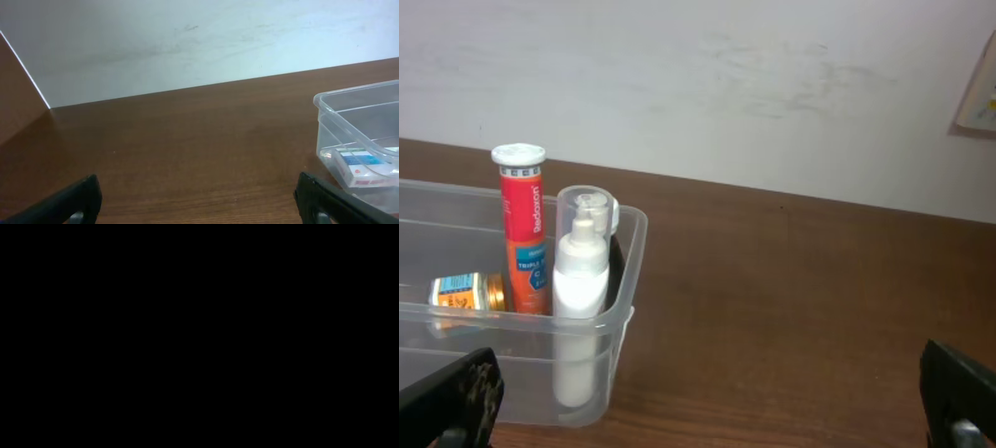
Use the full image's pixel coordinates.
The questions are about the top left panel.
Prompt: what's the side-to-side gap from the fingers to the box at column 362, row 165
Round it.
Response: Right: 19cm

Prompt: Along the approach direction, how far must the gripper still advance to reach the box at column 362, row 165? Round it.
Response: 11cm

